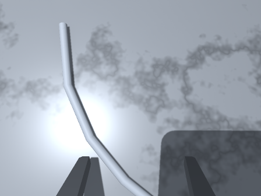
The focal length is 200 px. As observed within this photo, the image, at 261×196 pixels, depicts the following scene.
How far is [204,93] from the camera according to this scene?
130mm

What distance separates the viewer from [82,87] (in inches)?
5.24

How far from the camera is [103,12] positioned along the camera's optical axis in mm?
145

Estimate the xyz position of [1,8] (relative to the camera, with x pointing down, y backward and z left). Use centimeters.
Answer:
(-6.5, -14.8, 9.3)

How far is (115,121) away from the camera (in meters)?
0.128

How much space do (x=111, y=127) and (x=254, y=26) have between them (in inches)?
4.89

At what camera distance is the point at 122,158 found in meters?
0.123

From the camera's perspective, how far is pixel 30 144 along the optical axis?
12.6 cm

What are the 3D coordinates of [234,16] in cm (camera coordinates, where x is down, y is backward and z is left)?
(-6.0, -14.1, -7.7)

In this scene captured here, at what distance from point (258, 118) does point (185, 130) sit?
1.89 inches

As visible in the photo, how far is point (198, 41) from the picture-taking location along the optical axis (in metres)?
0.138

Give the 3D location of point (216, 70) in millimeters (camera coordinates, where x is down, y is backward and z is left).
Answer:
(-19, -133, -59)

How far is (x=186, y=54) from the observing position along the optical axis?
13.6 cm

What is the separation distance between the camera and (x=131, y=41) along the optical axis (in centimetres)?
13.9
